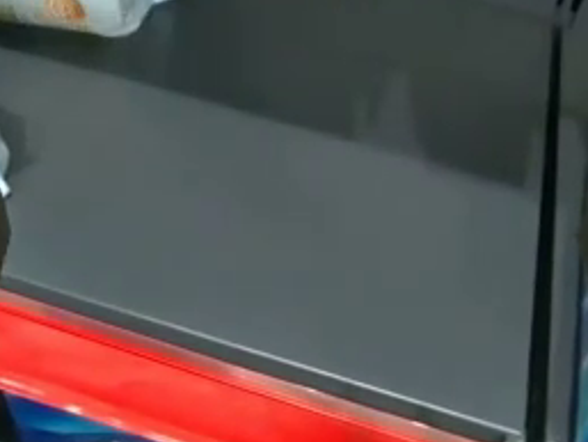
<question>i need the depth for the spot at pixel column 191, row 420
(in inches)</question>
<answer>About 11.5 inches from the camera.</answer>
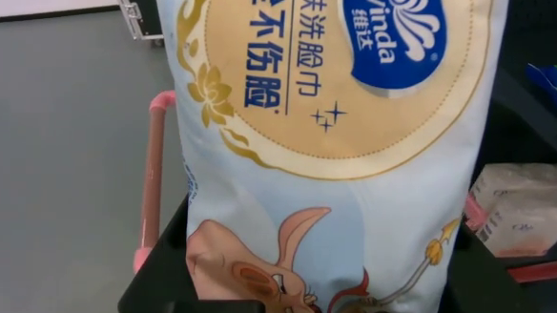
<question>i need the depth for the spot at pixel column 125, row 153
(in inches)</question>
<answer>About 71.8 inches from the camera.</answer>
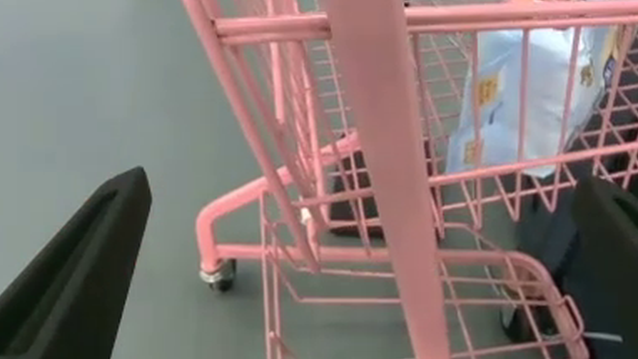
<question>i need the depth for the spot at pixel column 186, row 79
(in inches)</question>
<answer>About 57.9 inches from the camera.</answer>
